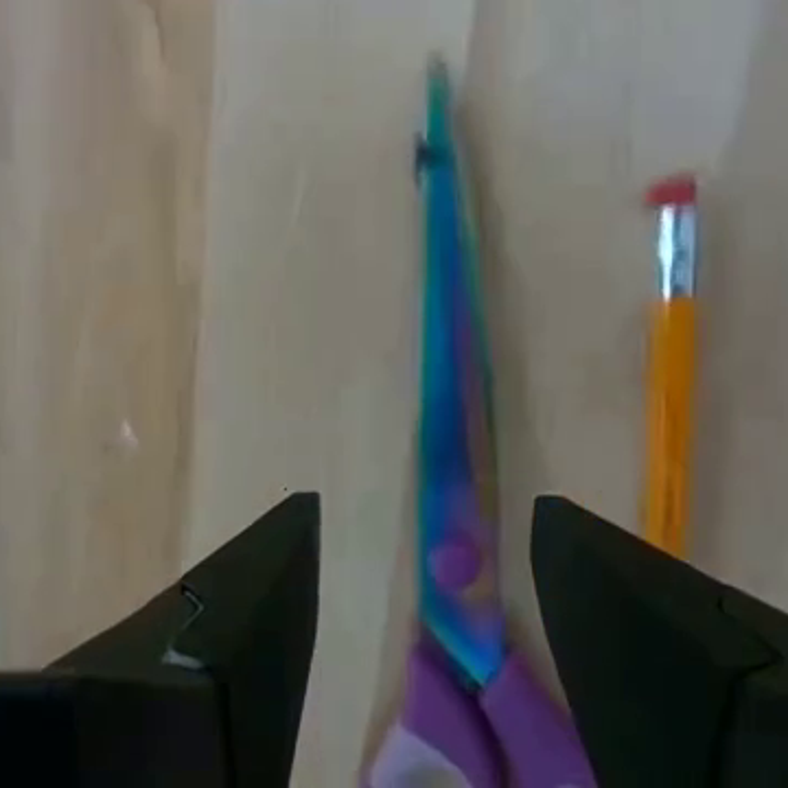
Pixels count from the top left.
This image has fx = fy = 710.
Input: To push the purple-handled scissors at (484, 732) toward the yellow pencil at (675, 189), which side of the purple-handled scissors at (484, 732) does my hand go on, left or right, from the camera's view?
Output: left
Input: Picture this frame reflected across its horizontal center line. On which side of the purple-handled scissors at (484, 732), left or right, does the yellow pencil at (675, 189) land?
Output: right
